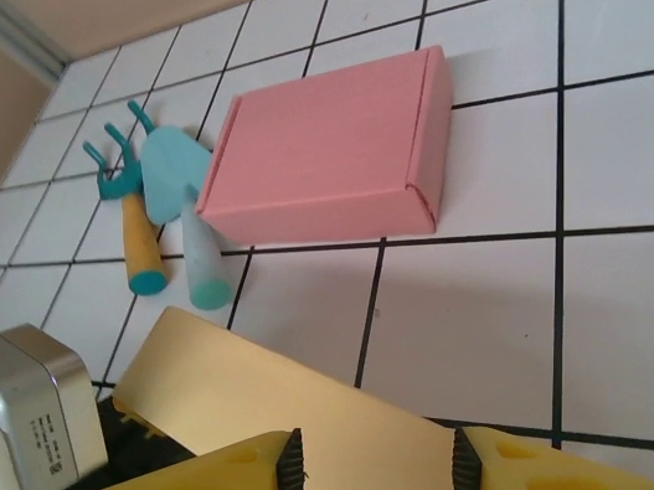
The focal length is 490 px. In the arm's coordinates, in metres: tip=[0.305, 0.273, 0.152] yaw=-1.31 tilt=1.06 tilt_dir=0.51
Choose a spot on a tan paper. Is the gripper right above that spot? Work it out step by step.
Tan paper: at (214, 390)
Where the gripper would land: (437, 480)
Error right in the image ≈ -0.072 m
Error up in the image ≈ 0.033 m
Image right, in the arm's axes = (cos(yaw), sin(yaw)) = (cos(-1.31), sin(-1.31)) = (0.258, -0.966)
Image up, in the arm's axes = (-sin(yaw), cos(yaw)) = (0.966, 0.258)
Move = error right * image right + error up * image up = -0.072 * (0.258, -0.966) + 0.033 * (0.966, 0.258) = (0.013, 0.078) m
Goal = tip + move = (0.305, 0.273) + (0.013, 0.078) = (0.318, 0.351) m
Distance to move = sqrt(0.013^2 + 0.078^2) = 0.079 m
Lined up (within 0.02 m)? 0.079 >= 0.02, so no
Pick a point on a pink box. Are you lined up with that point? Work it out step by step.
Pink box: at (330, 156)
Where the gripper would land: (437, 480)
Error right in the image ≈ -0.067 m
Error up in the image ≈ 0.189 m
Image right, in the arm's axes = (cos(yaw), sin(yaw)) = (cos(-1.31), sin(-1.31)) = (0.258, -0.966)
Image up, in the arm's axes = (-sin(yaw), cos(yaw)) = (0.966, 0.258)
Move = error right * image right + error up * image up = -0.067 * (0.258, -0.966) + 0.189 * (0.966, 0.258) = (0.165, 0.113) m
Goal = tip + move = (0.305, 0.273) + (0.165, 0.113) = (0.470, 0.386) m
Distance to move = sqrt(0.165^2 + 0.113^2) = 0.200 m
Lined up (within 0.02 m)? 0.200 >= 0.02, so no
